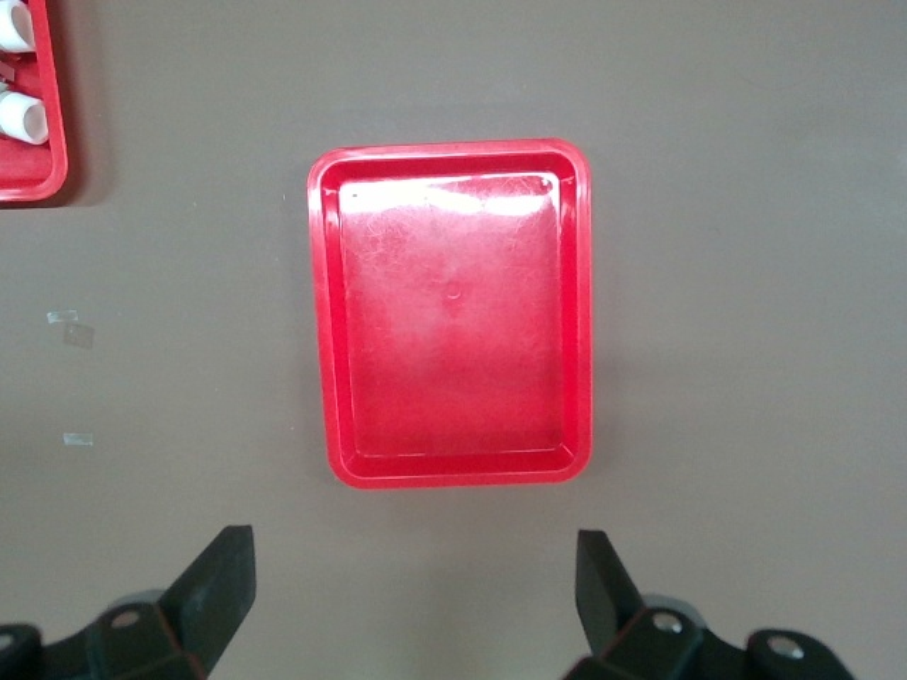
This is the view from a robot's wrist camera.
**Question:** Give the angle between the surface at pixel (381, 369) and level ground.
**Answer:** 1 degree.

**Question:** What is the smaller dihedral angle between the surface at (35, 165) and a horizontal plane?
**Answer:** 5 degrees.

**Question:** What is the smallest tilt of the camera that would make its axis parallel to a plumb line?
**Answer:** 8 degrees.

